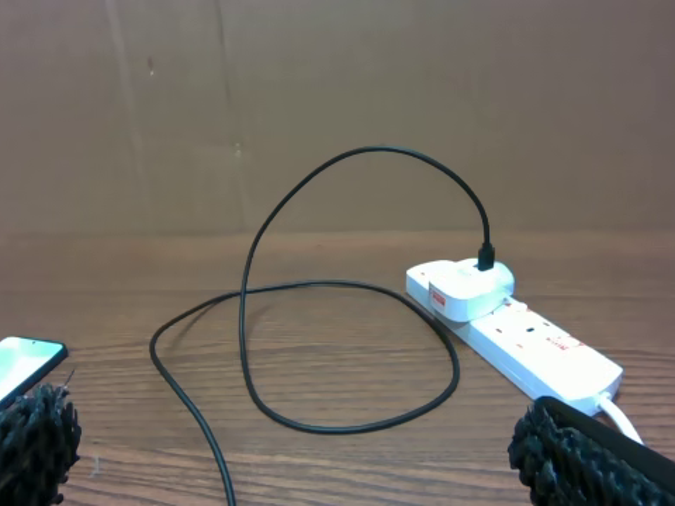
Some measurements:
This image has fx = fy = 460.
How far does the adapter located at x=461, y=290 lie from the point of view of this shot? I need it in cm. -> 38.8
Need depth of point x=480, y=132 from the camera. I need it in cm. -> 57.6
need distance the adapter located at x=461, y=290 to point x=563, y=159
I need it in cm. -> 30.1
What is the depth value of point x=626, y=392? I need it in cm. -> 35.1
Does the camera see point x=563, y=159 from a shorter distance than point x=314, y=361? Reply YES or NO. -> NO
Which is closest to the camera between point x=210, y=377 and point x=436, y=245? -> point x=210, y=377
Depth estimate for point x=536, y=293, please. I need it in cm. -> 47.9
